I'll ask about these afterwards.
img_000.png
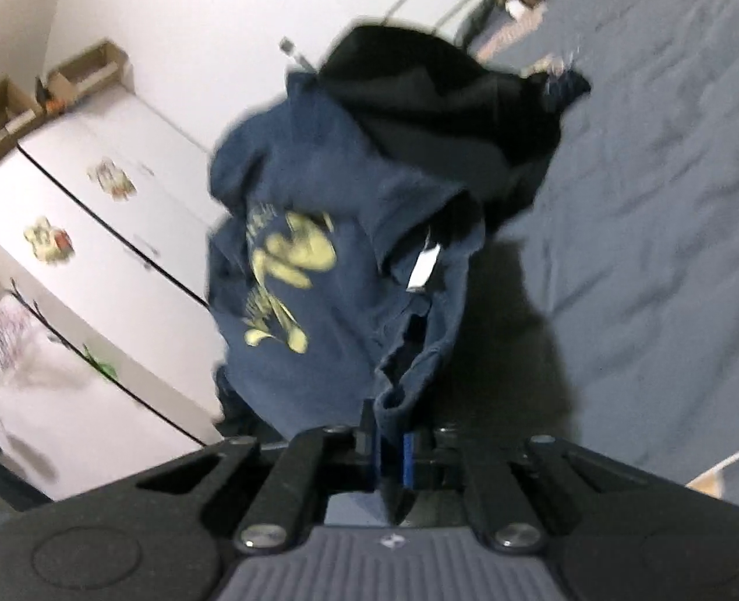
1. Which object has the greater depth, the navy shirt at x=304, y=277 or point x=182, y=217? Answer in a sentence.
Between the navy shirt at x=304, y=277 and point x=182, y=217, the one lying at greater depth is point x=182, y=217.
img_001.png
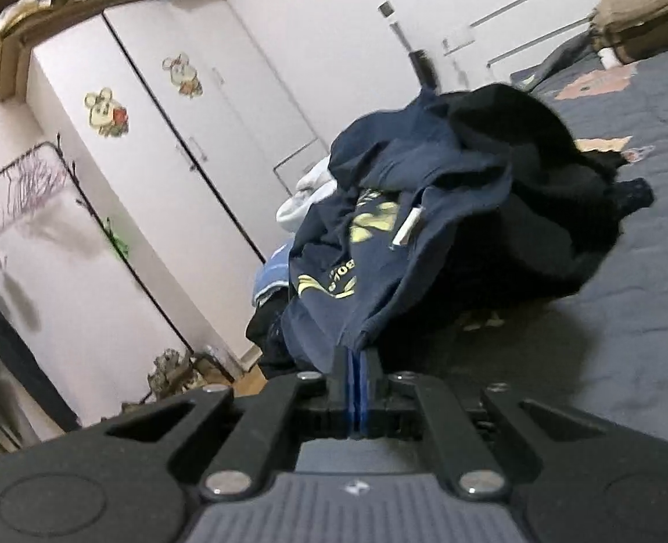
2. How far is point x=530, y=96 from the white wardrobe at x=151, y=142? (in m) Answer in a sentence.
The actual distance between point x=530, y=96 and the white wardrobe at x=151, y=142 is close to 1.74 m.
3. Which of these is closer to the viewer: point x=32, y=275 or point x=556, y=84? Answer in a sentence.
Looking at point x=32, y=275 and point x=556, y=84, what sits nearer the lens is point x=556, y=84.
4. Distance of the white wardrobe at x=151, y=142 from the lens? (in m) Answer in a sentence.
From the lens, the white wardrobe at x=151, y=142 is about 1.79 m away.
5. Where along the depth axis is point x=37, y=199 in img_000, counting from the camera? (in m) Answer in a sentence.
The camera sees point x=37, y=199 in img_000 at a depth of 1.51 m.
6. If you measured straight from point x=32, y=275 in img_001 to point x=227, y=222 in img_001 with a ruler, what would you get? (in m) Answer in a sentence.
From point x=32, y=275 in img_001 to point x=227, y=222 in img_001 it is 1.06 m.
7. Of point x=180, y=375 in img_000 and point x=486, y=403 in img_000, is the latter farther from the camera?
no
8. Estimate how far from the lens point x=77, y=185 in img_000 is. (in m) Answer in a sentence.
The camera is separated from point x=77, y=185 in img_000 by 1.65 m.
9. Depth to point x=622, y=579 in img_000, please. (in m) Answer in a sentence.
Relative to the camera, point x=622, y=579 in img_000 sits at a depth of 0.04 m.
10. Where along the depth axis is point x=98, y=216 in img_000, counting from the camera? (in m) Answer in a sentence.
The camera is separated from point x=98, y=216 in img_000 by 1.68 m.
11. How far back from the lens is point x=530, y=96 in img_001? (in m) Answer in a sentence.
The camera is separated from point x=530, y=96 in img_001 by 0.46 m.
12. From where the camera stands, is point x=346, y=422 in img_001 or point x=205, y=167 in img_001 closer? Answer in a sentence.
For point x=346, y=422 in img_001 versus point x=205, y=167 in img_001, closer to the camera is point x=346, y=422 in img_001.
